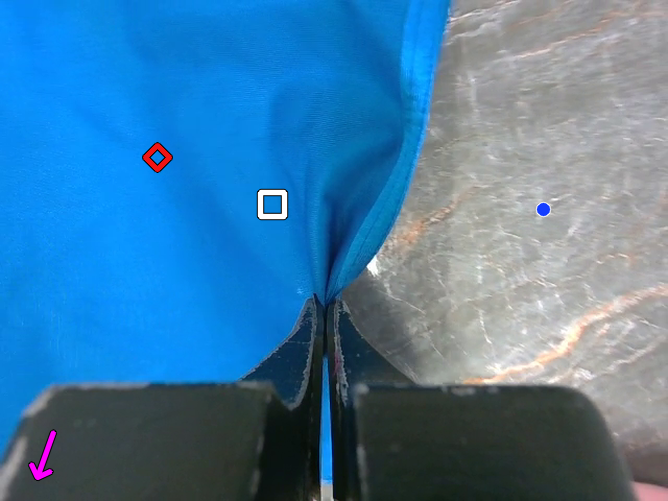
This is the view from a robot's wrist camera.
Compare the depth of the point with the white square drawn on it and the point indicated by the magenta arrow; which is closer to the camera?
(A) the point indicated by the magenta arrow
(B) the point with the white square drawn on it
(A)
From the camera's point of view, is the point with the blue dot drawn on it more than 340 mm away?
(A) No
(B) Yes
(A)
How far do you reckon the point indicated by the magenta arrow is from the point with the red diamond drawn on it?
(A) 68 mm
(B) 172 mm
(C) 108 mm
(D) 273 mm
(B)
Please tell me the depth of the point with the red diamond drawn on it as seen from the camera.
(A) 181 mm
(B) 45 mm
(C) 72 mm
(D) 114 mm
(A)
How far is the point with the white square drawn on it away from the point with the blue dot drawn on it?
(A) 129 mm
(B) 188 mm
(A)
